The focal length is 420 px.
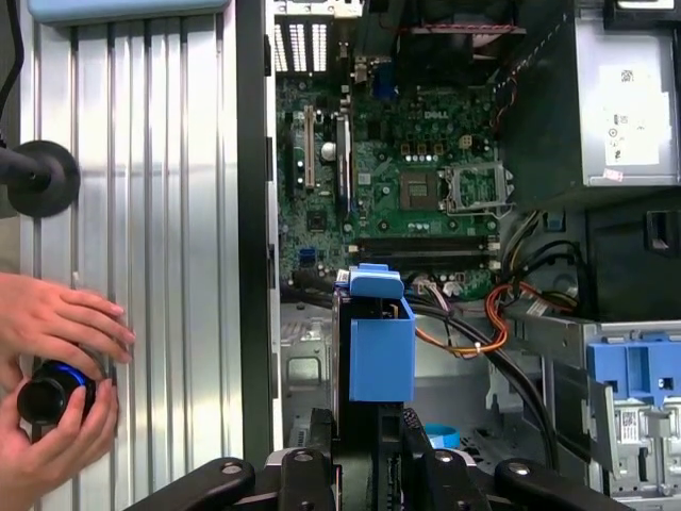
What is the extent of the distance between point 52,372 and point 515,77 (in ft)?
1.801

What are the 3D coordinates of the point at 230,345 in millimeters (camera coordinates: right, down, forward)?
(-120, 92, 455)

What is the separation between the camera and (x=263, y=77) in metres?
0.295

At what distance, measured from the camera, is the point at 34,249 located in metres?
0.452

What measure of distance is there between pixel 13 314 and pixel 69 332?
5.4 centimetres

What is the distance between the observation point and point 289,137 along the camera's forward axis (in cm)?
44.8

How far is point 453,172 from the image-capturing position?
0.452 metres

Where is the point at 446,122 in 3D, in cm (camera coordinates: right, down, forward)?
(11.5, -15.0, 45.8)

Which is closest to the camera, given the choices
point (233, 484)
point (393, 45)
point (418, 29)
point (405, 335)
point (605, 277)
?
point (233, 484)

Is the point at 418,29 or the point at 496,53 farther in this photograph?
the point at 496,53

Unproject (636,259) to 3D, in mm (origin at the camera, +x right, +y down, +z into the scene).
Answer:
(278, -1, 392)

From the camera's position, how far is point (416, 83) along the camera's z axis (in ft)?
1.321

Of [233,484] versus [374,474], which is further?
[374,474]

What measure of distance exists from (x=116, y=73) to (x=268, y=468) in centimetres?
49.6

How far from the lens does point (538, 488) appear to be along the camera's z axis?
9.9 centimetres

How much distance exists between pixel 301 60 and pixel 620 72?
279 mm

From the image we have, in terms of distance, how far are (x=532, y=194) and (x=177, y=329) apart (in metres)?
0.389

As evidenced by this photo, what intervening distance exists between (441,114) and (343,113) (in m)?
0.126

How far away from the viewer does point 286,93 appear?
0.451 meters

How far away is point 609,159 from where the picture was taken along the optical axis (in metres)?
0.319

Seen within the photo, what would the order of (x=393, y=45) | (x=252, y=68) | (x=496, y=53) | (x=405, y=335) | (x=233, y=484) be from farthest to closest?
(x=393, y=45)
(x=496, y=53)
(x=252, y=68)
(x=405, y=335)
(x=233, y=484)

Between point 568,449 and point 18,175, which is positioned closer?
point 568,449

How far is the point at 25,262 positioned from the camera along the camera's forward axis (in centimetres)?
45.0
